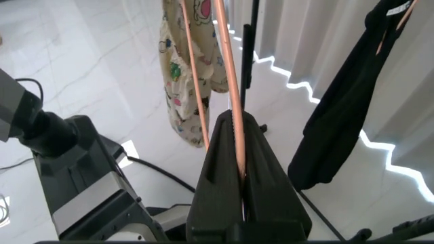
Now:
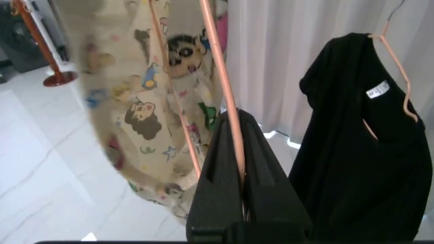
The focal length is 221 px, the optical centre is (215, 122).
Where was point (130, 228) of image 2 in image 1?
[159, 133]
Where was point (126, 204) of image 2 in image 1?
[159, 114]
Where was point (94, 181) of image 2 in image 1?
[135, 90]
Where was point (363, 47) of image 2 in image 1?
out of view
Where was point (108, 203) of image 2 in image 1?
[144, 110]
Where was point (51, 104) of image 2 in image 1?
[103, 16]
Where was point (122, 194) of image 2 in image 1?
[157, 105]
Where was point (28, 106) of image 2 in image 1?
[84, 15]
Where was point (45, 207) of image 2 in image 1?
[95, 103]
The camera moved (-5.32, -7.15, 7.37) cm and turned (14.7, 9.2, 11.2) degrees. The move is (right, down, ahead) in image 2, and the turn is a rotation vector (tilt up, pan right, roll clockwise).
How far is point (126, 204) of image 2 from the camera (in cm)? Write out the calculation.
Same point in image 1: (159, 114)
Lens distortion: small
Without the rotation = (159, 114) rotated by (-14.7, -9.2, -11.2) degrees = (122, 188)
Parallax in y = 188 - 204 = -16 px
Pixels from centre = 188 - 122 = 66 px
Depth = (focal length * move down - pixels from centre * move ahead) / parallax = (221 * (-7.15) - 66 * 7.37) / (-16) = (-1580.15 - 486.42) / (-16) = -2066.57 / (-16) = 129.2 cm
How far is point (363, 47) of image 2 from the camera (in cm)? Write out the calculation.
Same point in image 1: out of view, so can't triangulate
Depth by eye ~ 39.9 cm
